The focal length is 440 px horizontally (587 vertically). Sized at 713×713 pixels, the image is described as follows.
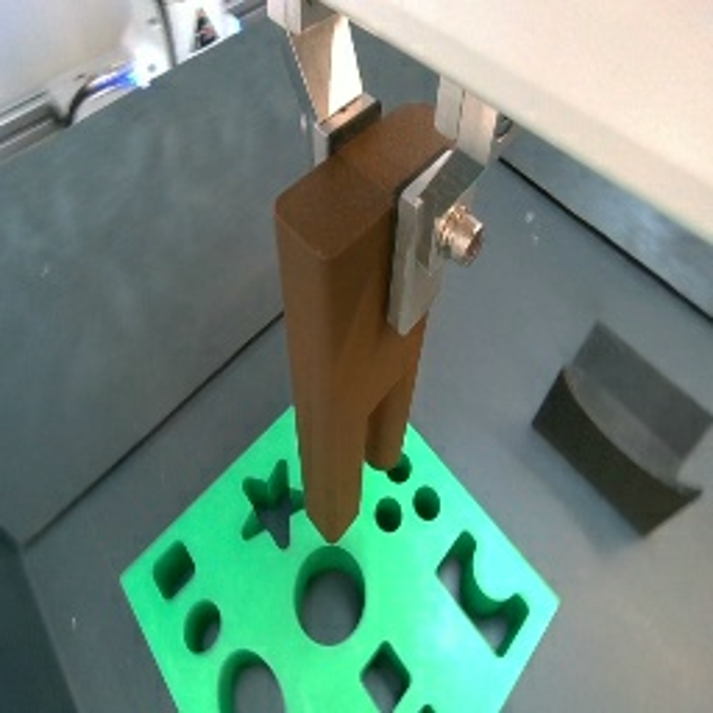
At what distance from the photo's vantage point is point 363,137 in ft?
0.430

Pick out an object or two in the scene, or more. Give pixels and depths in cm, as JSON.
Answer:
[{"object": "green board", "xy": [229, 552], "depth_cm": 32.6}]

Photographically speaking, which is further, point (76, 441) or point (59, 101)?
point (59, 101)

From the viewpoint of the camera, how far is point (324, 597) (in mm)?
355

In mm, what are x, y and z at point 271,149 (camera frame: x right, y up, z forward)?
(-81, 166, 458)

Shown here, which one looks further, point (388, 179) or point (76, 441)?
point (76, 441)

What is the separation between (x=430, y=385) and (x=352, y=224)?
1.133 ft

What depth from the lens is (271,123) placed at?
45.6 cm

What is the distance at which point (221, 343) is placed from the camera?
44.6cm

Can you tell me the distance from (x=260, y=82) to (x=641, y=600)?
1.642 ft

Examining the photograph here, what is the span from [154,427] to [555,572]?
37.6 cm

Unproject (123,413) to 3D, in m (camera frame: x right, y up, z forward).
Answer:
(-0.208, -0.038, 0.403)

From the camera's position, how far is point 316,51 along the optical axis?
0.117m

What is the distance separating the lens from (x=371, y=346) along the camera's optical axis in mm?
148

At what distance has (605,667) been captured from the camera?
0.336 meters

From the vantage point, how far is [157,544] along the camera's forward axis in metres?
0.329

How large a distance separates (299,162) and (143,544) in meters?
0.324
